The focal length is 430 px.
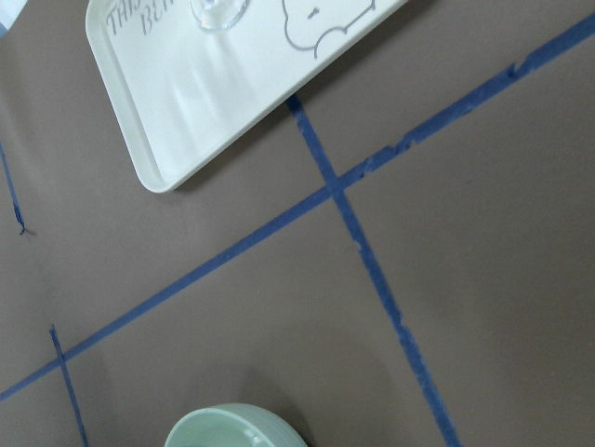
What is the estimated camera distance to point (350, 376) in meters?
0.303

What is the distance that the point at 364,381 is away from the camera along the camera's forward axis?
29.8 centimetres

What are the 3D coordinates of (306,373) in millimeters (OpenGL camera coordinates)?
(6, -114, -322)

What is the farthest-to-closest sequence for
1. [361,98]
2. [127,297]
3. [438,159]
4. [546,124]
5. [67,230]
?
[67,230] > [127,297] > [361,98] > [438,159] > [546,124]

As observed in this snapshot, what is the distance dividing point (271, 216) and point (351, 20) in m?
0.152

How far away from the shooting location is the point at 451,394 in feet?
0.878

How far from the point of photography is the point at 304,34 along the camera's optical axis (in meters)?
0.314

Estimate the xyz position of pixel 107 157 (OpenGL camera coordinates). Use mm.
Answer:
(-196, 66, -441)

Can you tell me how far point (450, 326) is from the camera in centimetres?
26.7

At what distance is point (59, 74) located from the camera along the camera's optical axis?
484 mm

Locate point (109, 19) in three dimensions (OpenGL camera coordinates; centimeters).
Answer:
(-19.0, 20.4, -43.1)

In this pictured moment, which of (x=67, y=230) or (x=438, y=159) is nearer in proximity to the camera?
(x=438, y=159)

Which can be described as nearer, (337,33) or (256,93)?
(337,33)

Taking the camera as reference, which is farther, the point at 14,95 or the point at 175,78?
the point at 14,95

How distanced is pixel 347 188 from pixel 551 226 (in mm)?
126

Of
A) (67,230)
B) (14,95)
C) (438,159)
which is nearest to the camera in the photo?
(438,159)

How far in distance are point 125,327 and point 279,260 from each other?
20.4cm

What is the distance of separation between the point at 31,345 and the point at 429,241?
50.6 centimetres

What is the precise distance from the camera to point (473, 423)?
0.261 meters

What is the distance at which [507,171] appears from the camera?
0.814 feet

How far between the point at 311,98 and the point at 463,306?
6.95 inches

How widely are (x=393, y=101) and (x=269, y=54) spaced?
0.359ft

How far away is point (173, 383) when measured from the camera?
0.399m
